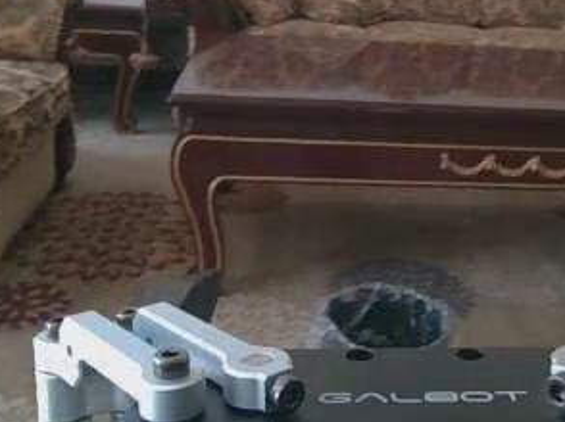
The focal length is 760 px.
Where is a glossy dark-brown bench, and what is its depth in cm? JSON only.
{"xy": [510, 110], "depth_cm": 170.9}
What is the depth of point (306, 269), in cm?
197.8
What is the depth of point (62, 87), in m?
2.00
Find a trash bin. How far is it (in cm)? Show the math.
Location: (389, 311)
Opposite edges: (323, 315), (448, 315)
Size in the image = 448 − 323 = 125 px
Actual size ≈ 21.5 cm
Depth = focal length × actual size ÷ size in the image = 760 × 21.5 ÷ 125 = 130.7 cm
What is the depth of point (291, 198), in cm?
244.6
